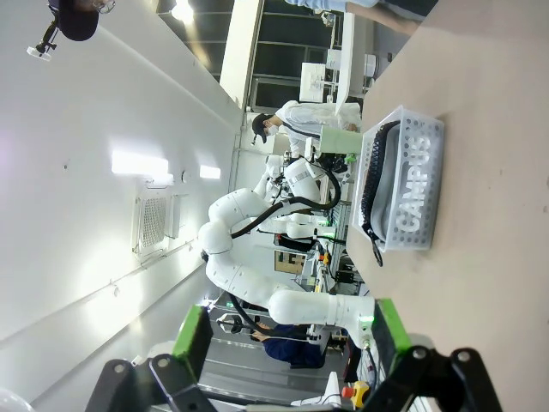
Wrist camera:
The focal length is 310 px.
(1) how far is it the basket seen at (x=407, y=184) to the spot at (x=250, y=45)
Solution: 598.8 cm
(2) Compute the depth of the basket seen at (x=407, y=184) in camera coordinates.
Solution: 42.6 cm
(3) Work out how far the spot at (x=323, y=149) is from the camera's viewpoint.
Solution: 95.4 cm
